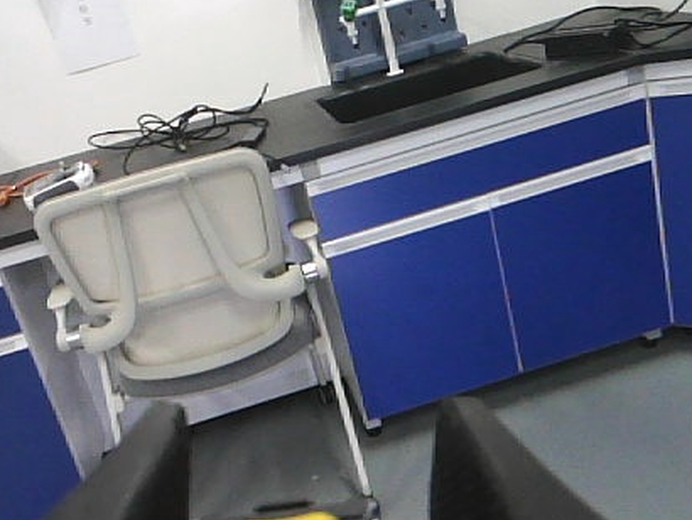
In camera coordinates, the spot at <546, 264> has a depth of 1.97 metres.
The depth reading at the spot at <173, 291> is 1.59 metres.
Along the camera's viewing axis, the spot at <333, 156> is 1.78 metres out.
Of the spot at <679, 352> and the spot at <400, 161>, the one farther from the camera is the spot at <679, 352>.
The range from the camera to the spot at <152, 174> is 1.45 metres.
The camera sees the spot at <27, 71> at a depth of 2.28 metres.
